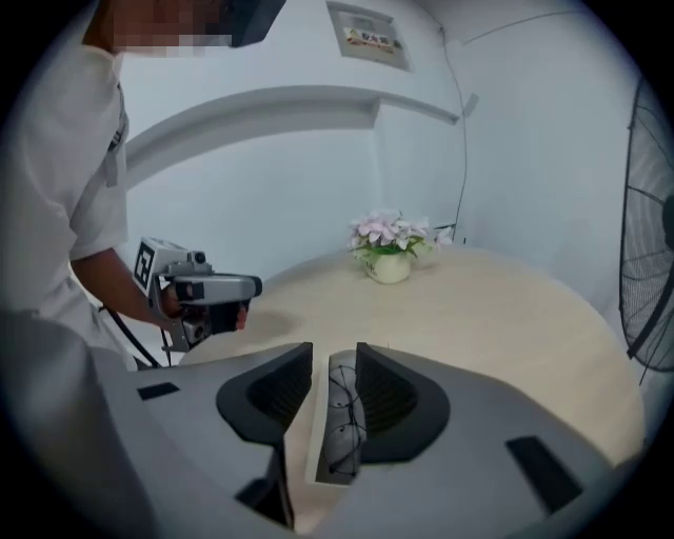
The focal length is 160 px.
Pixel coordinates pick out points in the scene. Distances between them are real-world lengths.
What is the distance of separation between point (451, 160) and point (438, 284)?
1.10 m

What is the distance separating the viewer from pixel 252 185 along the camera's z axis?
0.67m

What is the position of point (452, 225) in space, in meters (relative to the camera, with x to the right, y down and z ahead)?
(0.854, -0.305, 1.022)

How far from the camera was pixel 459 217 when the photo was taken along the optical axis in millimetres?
1004

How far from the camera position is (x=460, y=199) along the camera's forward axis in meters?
0.97

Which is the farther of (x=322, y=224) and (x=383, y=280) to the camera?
(x=322, y=224)

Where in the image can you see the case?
[322, 452]

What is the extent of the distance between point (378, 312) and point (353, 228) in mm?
190

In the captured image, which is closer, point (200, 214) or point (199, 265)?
point (199, 265)

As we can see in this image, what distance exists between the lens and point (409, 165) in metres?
0.79

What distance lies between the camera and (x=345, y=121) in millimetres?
685

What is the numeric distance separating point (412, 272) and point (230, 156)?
0.91 m

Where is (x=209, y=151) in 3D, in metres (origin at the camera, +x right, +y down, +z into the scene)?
(-0.605, -0.545, 0.529)

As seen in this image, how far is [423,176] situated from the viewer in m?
0.84

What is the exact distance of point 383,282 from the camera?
0.39 meters

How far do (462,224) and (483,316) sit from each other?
1093 mm

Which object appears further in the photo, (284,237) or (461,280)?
(284,237)

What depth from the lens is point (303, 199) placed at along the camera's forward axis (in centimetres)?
77.7
